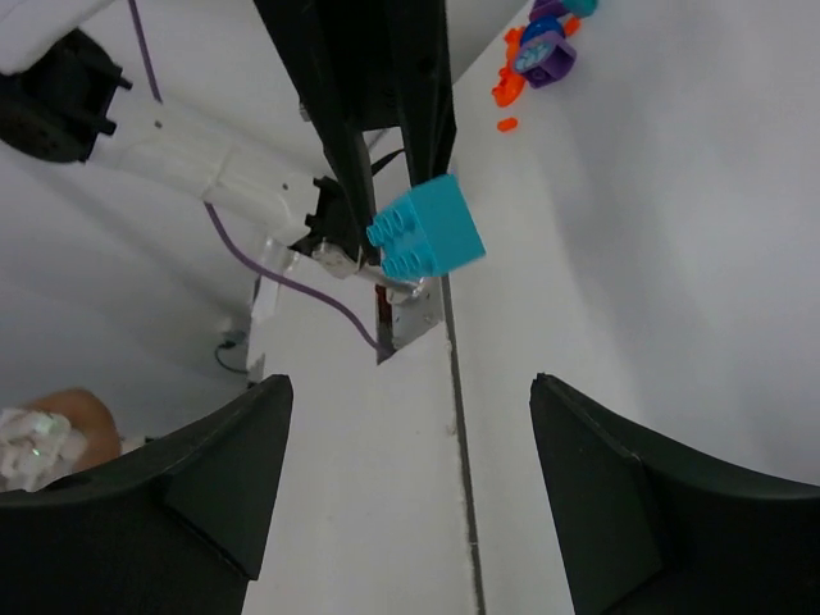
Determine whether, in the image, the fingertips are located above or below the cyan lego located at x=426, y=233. Below
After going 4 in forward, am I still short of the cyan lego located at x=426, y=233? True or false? False
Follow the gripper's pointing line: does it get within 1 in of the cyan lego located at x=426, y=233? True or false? True
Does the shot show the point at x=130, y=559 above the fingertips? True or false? False
